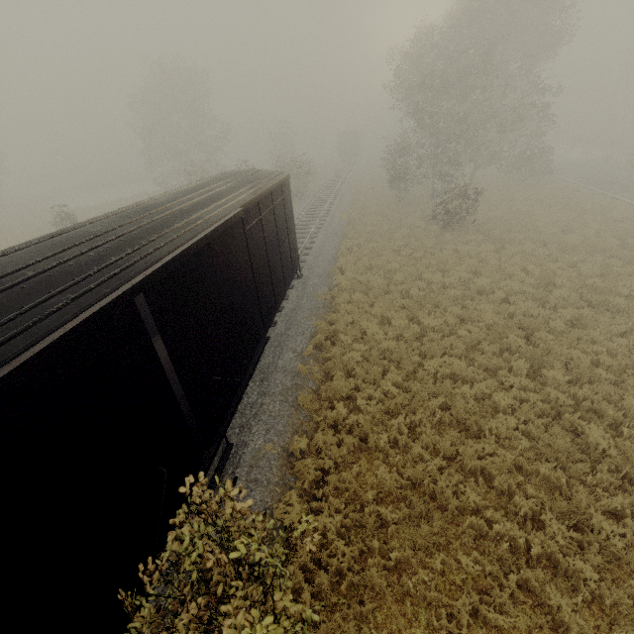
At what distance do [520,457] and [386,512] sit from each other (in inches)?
135

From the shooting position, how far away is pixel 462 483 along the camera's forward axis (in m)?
6.86

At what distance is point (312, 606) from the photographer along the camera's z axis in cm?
536

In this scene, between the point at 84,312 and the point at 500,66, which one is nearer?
the point at 84,312

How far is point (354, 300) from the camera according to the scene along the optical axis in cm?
1371

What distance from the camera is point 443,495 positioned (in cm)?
654

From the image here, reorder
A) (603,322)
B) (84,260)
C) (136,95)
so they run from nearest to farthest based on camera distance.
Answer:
1. (84,260)
2. (603,322)
3. (136,95)

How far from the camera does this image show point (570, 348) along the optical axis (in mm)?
9383

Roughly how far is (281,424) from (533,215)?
2334 cm

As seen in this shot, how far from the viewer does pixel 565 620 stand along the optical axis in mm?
4777

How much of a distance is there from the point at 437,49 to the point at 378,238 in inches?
543

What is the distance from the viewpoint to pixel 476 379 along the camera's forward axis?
30.7 feet

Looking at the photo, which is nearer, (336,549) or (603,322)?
(336,549)

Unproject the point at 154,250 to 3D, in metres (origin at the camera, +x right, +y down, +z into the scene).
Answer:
(-2.40, -0.98, 4.66)

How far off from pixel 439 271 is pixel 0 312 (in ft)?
50.8

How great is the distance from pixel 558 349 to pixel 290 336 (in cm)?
832

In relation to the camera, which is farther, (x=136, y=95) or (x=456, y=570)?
(x=136, y=95)

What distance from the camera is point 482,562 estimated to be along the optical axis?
5574mm

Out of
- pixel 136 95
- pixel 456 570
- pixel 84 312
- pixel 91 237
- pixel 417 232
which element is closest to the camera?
pixel 84 312

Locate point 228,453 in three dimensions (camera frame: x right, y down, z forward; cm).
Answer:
(-173, 265, 617)

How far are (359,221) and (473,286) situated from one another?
1247 cm

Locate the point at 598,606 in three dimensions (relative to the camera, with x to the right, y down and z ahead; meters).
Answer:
(4.49, 4.62, 5.05)

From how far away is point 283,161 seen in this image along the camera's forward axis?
31.1 meters
